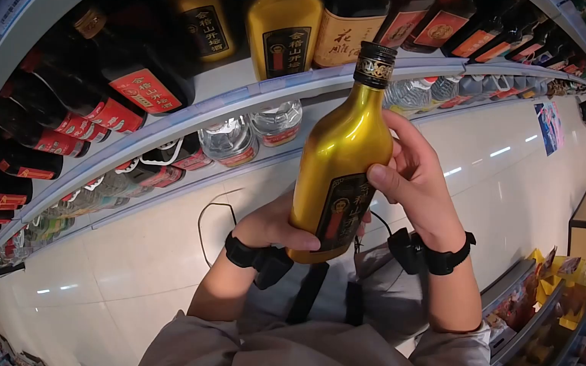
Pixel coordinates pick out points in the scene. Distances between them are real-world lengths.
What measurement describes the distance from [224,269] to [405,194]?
0.270 metres

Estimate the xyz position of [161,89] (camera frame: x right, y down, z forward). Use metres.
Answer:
(-0.171, -0.122, 0.252)

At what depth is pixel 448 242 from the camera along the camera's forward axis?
0.684 feet

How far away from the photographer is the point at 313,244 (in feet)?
0.732

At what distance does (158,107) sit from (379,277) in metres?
0.478

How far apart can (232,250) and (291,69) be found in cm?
26.3

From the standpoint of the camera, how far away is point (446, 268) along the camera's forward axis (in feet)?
0.726

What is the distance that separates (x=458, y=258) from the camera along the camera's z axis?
0.212 m

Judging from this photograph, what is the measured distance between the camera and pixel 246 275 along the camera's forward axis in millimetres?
335

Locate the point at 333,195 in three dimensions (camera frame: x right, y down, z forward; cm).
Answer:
(3.5, 1.1, 20.2)

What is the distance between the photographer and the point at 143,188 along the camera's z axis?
1.913 ft

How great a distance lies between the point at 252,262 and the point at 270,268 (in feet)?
0.100

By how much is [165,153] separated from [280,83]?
0.305m

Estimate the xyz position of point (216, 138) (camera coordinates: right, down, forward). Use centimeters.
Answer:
(-21.3, -12.3, 61.8)

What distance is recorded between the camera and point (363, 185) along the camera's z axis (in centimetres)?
20.4

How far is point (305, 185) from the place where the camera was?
21.1 centimetres

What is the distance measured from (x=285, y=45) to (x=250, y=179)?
23.84 inches

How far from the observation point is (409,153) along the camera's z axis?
20.9 centimetres
